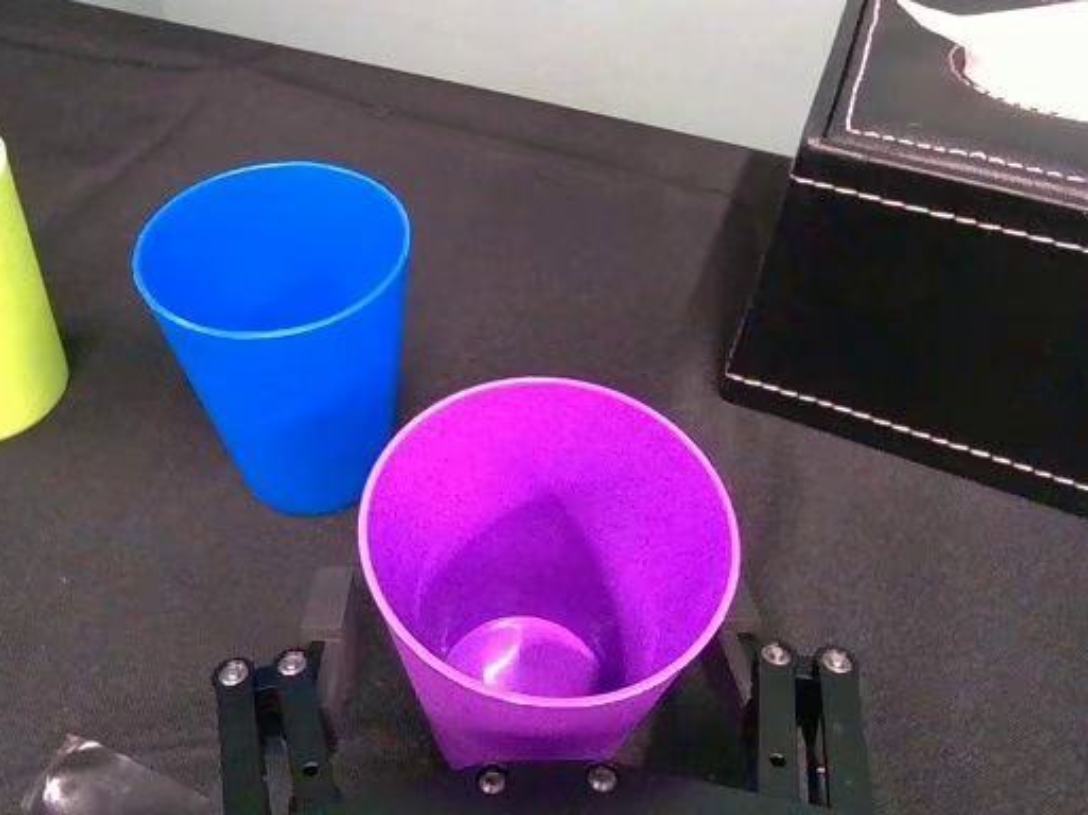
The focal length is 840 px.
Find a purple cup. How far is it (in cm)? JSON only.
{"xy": [552, 529], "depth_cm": 18.1}
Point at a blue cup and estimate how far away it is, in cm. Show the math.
Pixel: (274, 264)
Endpoints: (249, 485), (280, 164)
Span in the image = √((280 - 249)² + (485 - 164)²) = 322 px
Physical span ≈ 8.7 cm
Distance = focal length · physical span / span in the image = 840 · 8.7 / 322 = 22.7 cm
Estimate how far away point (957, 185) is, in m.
0.191
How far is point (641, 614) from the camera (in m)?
0.174
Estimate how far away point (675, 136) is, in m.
0.373
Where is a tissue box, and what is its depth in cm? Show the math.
Pixel: (942, 317)
Endpoints: (929, 463), (1076, 13)
Span in the image = √((1076 - 929)² + (463 - 13)²) = 473 px
Physical span ≈ 13.1 cm
Distance = focal length · physical span / span in the image = 840 · 13.1 / 473 = 23.3 cm
